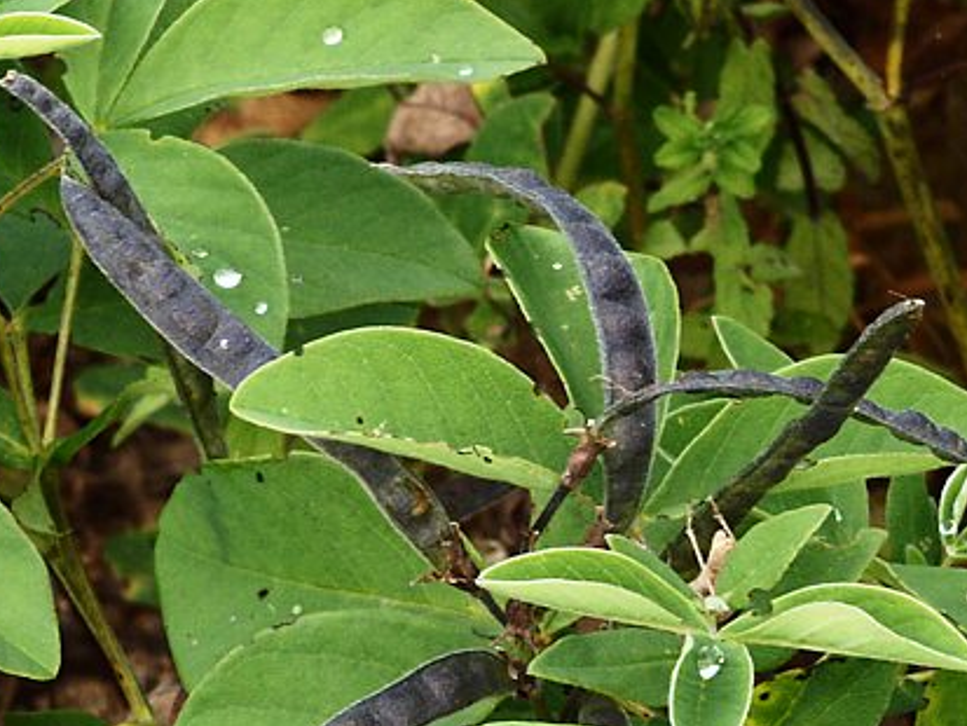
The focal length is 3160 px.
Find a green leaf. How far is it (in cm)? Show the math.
Location: (319, 38)
Endpoints: (136, 66), (530, 43)
Size in the image = √((530 − 136)² + (66 − 43)²) = 395 px
True size ≈ 5.5 cm
Depth = focal length × true size / size in the image = 3160 × 5.5 / 395 = 44.0 cm
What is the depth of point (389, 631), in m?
0.422
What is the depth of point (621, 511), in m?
0.414
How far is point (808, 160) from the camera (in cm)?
68.7
